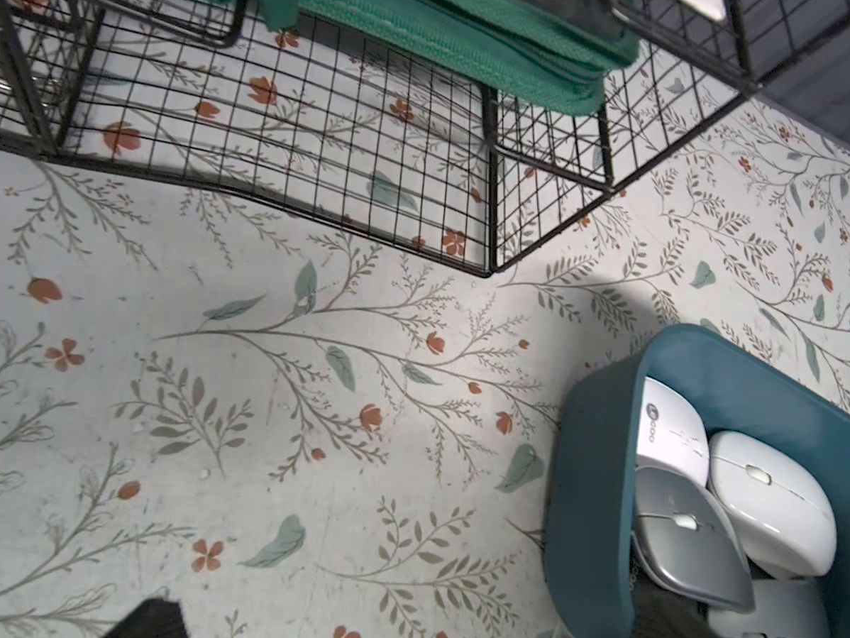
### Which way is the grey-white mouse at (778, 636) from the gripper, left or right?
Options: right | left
right

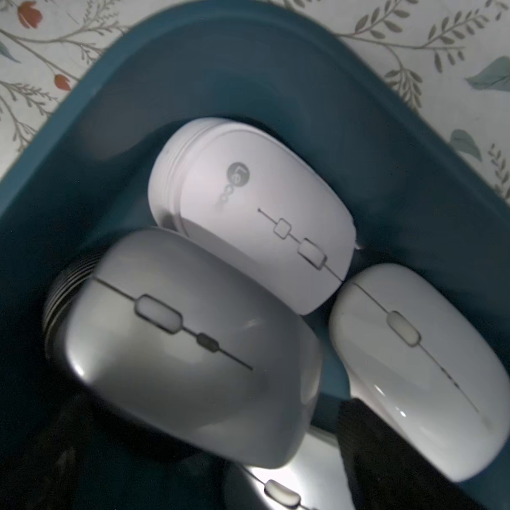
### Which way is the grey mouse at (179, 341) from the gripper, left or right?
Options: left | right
left

